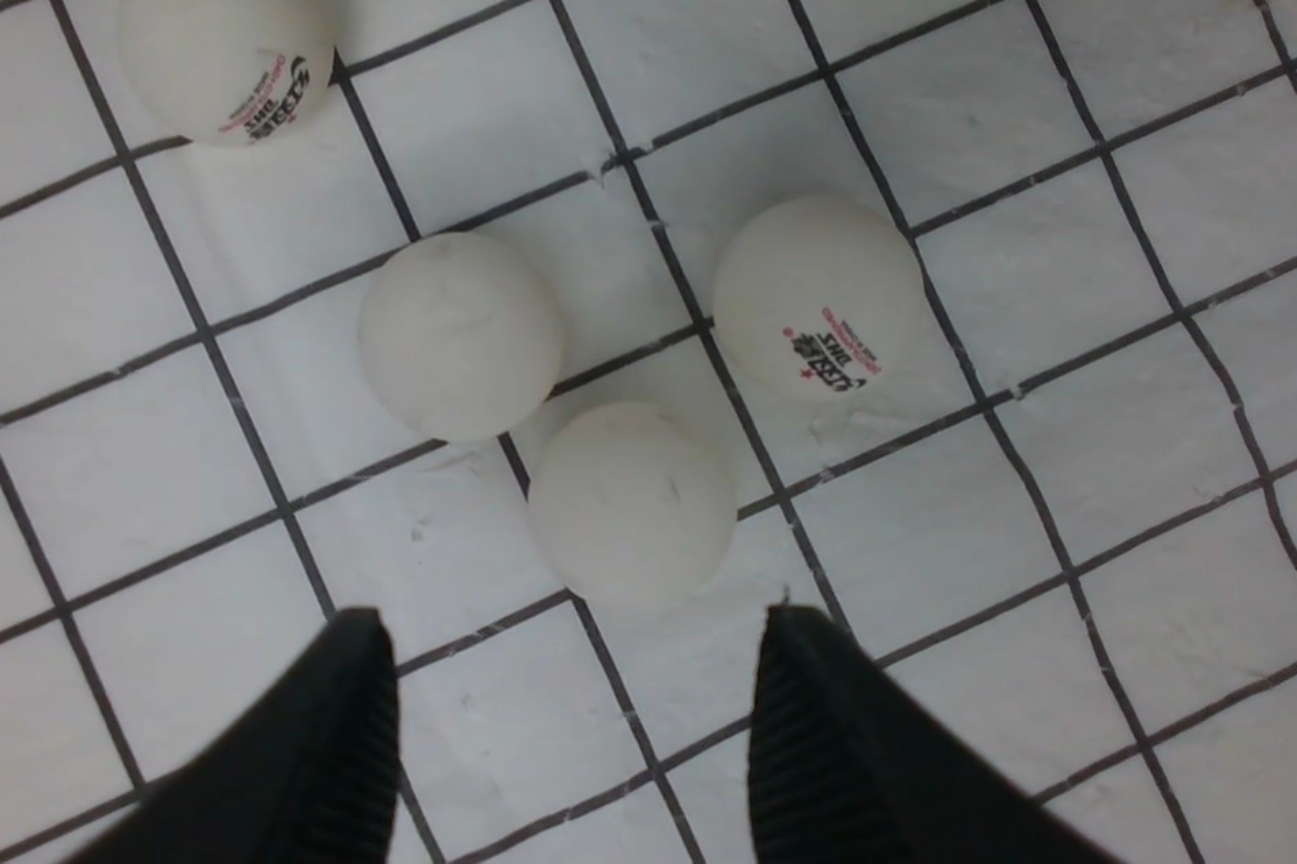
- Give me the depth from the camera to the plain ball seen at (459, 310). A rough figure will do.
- Maybe 221 mm.
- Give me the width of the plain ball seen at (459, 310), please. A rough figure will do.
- Maybe 38 mm.
